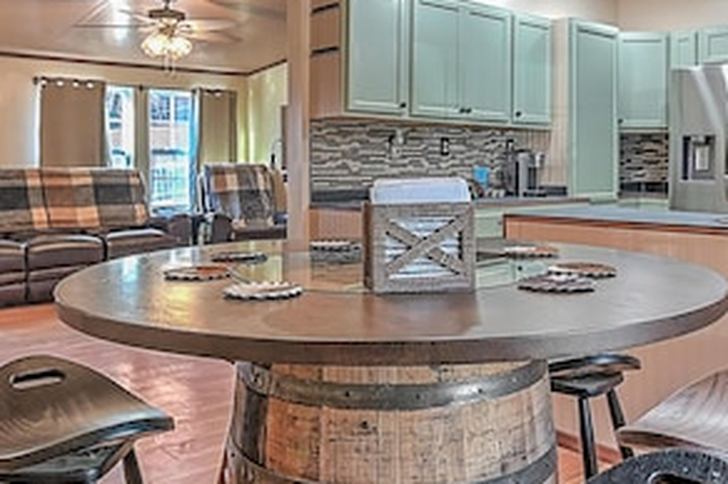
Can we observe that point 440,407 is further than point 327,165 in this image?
No

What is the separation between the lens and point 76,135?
27.3 feet

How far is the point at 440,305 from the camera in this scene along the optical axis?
4.32 feet

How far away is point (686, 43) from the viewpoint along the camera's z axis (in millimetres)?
5320

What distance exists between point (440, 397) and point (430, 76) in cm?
327

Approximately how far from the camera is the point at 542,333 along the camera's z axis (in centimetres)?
109

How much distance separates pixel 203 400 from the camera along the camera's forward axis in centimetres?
373

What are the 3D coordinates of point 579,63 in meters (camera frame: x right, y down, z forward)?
(1.44, -1.19, 5.21)

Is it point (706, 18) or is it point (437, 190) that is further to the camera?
point (706, 18)

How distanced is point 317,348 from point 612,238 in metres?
2.00

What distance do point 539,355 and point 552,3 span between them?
471cm

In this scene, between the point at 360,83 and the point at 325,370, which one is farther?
the point at 360,83

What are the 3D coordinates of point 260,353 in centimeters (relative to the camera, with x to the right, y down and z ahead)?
(-13, 14, 107)

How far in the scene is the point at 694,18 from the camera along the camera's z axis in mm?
5553

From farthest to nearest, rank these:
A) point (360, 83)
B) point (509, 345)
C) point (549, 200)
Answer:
point (549, 200), point (360, 83), point (509, 345)

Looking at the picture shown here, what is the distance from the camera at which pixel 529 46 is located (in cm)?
494

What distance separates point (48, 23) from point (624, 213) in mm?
5375

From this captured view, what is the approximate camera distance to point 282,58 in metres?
8.53

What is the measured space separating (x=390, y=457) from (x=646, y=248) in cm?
174

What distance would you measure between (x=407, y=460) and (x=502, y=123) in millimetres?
3784

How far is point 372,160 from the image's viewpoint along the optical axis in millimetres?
4544

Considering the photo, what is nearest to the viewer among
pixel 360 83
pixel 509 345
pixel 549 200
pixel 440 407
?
pixel 509 345

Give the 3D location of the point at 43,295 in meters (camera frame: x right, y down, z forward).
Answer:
(-2.56, 0.41, 6.58)
